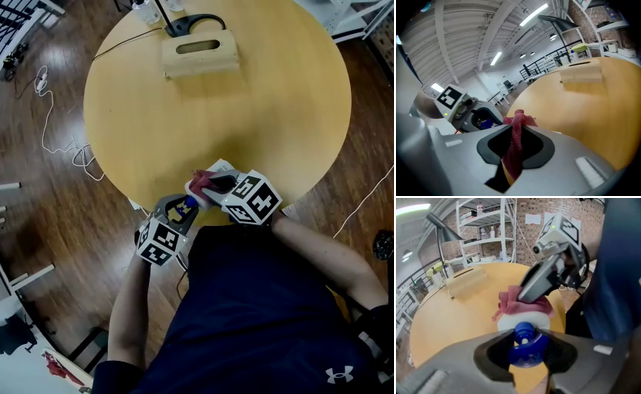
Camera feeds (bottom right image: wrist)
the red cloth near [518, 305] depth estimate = 106 mm
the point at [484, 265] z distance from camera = 670 mm
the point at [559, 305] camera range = 257 mm
